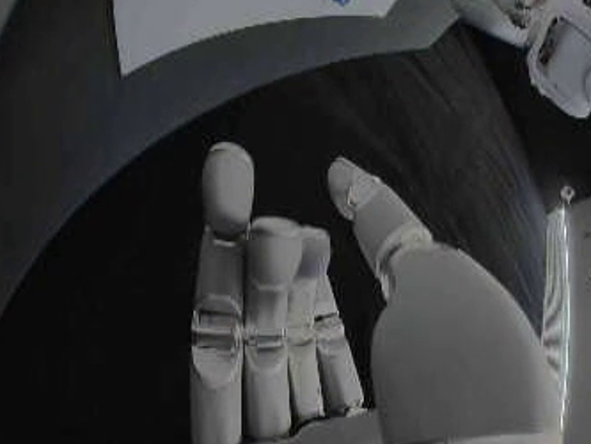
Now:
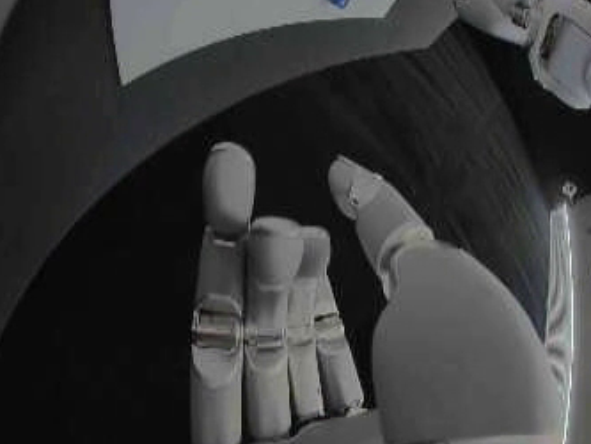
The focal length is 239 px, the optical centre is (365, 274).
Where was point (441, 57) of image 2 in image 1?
[440, 57]
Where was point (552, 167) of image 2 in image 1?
[550, 170]
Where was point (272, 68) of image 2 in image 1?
[272, 63]
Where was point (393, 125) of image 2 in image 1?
[392, 124]
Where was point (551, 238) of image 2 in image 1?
[548, 241]
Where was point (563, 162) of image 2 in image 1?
[561, 165]
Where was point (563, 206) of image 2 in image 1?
[561, 210]
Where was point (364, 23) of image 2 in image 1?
[365, 21]
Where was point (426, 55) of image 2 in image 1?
[426, 55]
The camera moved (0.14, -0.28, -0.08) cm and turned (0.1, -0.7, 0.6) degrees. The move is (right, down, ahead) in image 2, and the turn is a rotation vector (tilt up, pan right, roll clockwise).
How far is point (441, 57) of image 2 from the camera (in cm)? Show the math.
Same point in image 1: (440, 57)
Lens distortion: too large to triangulate
Estimated depth ≈ 146.3 cm
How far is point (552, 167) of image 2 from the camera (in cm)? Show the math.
Same point in image 1: (550, 170)
Lens distortion: too large to triangulate
Estimated depth ≈ 228.5 cm
